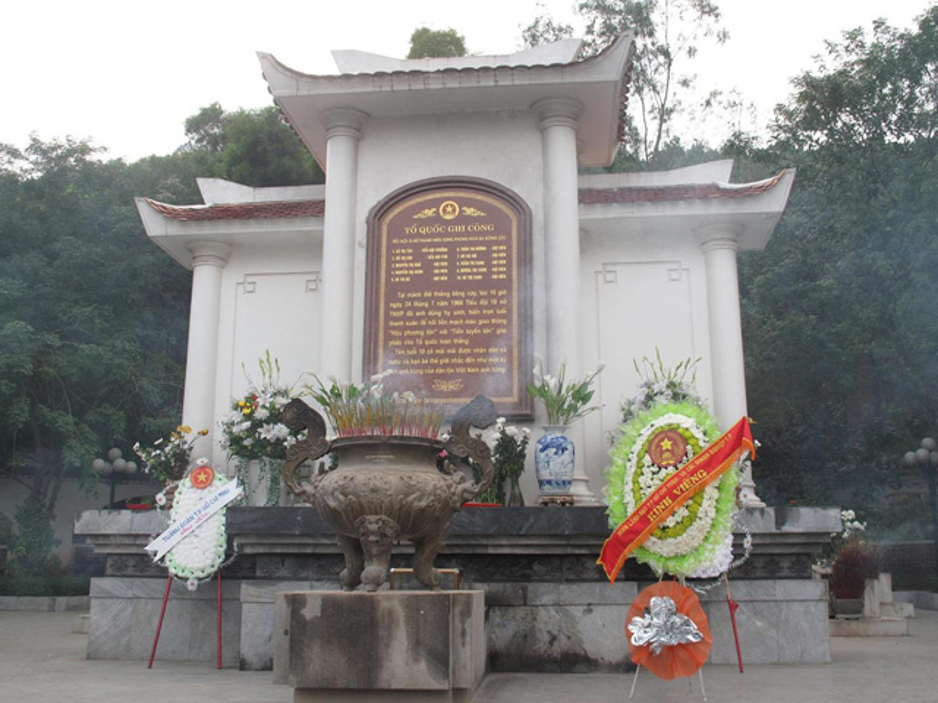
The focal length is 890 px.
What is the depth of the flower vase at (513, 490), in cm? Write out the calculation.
Endpoints: (515, 477), (515, 507)
Physical size ≈ 26.7 cm
Apparent size = 507 − 477 = 30 px
Depth = focal length × physical size ÷ apparent size = 890 × 26.7 ÷ 30 = 792.1 cm
